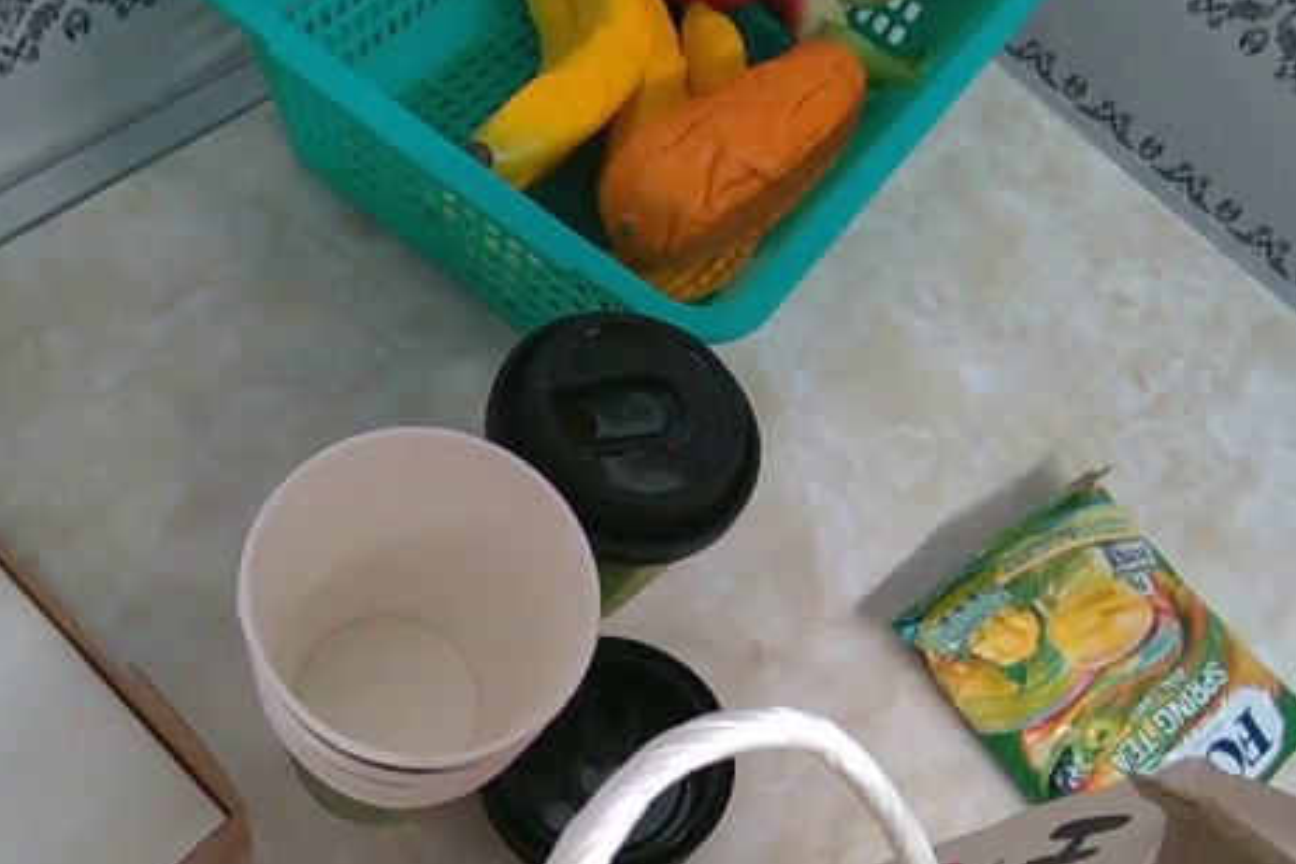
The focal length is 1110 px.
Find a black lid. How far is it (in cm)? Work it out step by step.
Position in the image: (618, 405)
Endpoints: (542, 330), (725, 531)
Apparent size = √((725 − 542)² + (531 − 330)²) = 272 px
Actual size ≈ 8.6 cm
Distance = focal length × actual size ÷ apparent size = 1110 × 8.6 ÷ 272 = 35.1 cm
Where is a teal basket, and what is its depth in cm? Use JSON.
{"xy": [382, 12], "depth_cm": 51.1}
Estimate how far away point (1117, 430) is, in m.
0.531
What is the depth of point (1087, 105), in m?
0.680
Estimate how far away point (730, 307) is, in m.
0.384
